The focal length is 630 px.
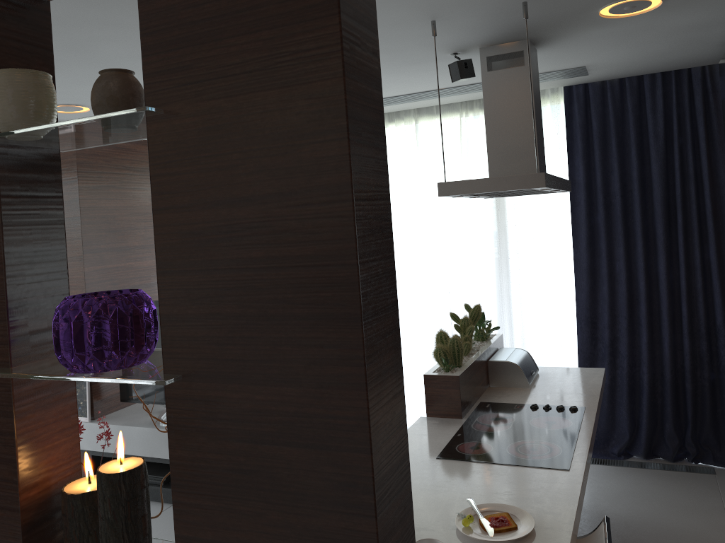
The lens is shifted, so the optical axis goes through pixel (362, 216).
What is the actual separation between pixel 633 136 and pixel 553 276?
110cm

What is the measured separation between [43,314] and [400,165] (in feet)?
13.3

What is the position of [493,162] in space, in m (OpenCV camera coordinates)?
(0.66, -0.27, 3.14)

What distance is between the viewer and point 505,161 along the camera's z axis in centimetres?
311

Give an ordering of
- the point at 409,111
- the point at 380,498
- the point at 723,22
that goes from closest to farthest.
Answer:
the point at 380,498 → the point at 723,22 → the point at 409,111

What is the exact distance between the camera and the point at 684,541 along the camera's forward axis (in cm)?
313

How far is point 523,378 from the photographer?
11.0 feet

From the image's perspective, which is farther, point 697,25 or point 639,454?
point 639,454

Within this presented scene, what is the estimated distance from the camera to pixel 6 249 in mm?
888

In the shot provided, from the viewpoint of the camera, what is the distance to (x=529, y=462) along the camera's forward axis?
93.1 inches

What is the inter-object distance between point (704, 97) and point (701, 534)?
8.49 ft

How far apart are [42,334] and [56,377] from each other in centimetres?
16

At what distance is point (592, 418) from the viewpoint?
9.20ft

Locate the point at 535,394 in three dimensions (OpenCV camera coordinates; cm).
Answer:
(89, 93, 323)

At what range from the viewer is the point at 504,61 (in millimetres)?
3350

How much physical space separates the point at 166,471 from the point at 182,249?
12.6ft

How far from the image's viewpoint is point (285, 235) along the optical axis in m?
0.70

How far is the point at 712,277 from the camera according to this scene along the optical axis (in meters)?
4.02

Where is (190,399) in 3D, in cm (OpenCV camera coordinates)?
(-21, 22, 76)

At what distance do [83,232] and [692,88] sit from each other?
417 cm

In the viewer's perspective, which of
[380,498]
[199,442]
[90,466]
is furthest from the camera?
[90,466]

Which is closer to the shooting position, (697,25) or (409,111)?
(697,25)

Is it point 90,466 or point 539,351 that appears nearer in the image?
point 90,466
